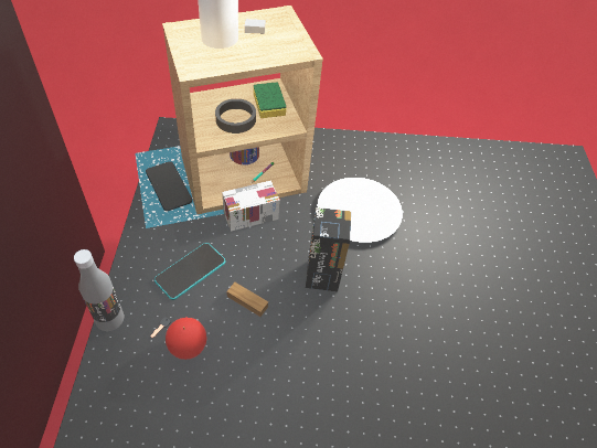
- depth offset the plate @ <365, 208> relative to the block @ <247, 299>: 0.2 m
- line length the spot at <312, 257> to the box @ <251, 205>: 0.2 m
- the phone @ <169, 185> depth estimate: 1.3 m
